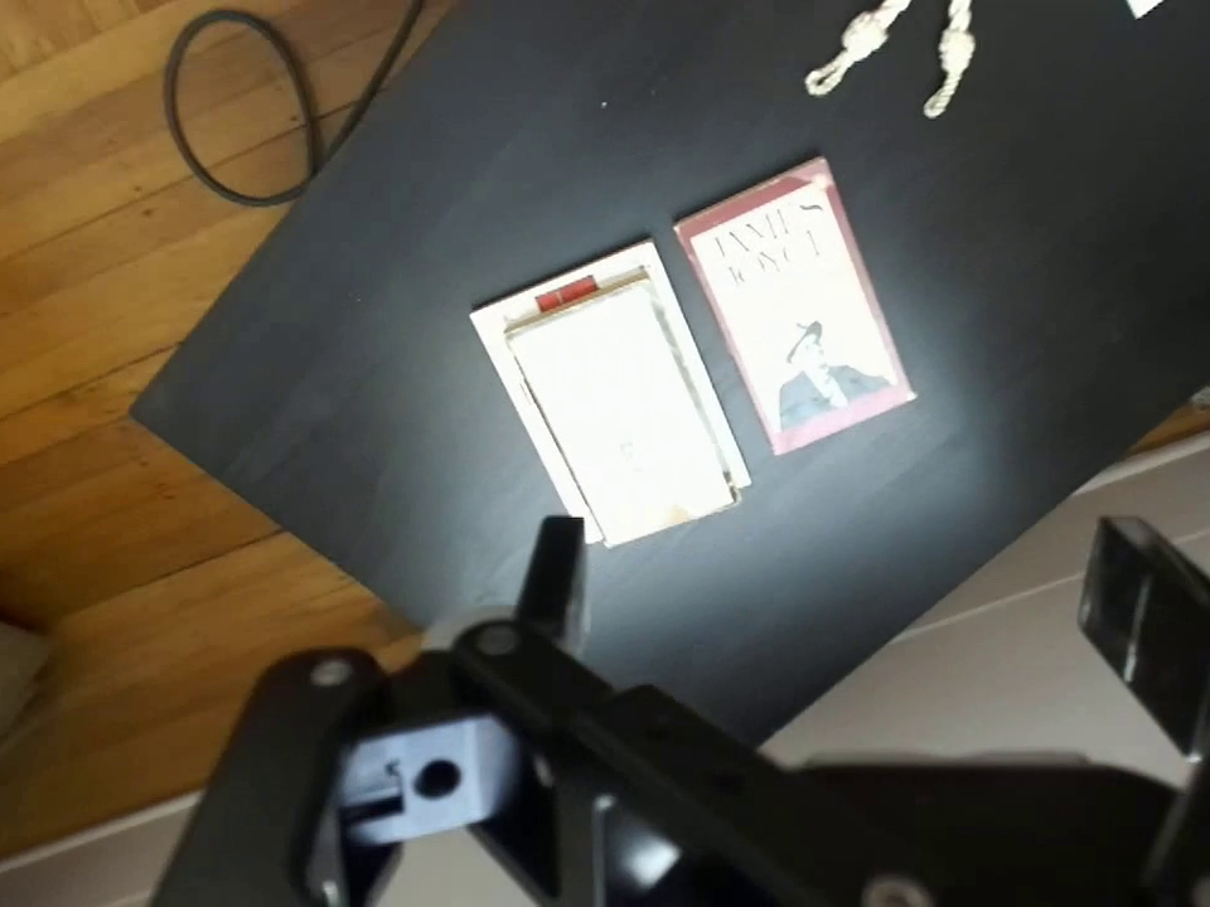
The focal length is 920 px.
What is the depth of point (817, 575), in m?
0.73
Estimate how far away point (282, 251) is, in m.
0.62
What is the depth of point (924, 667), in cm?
106.6
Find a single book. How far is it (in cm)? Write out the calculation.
Pixel: (790, 304)
Opposite edges: (749, 191), (849, 426)
Span in pixels = √((849 − 749)² + (426 − 191)²) = 255 px
Physical span ≈ 18.4 cm
Depth = focal length × physical span / span in pixels = 920 × 18.4 / 255 = 66.4 cm
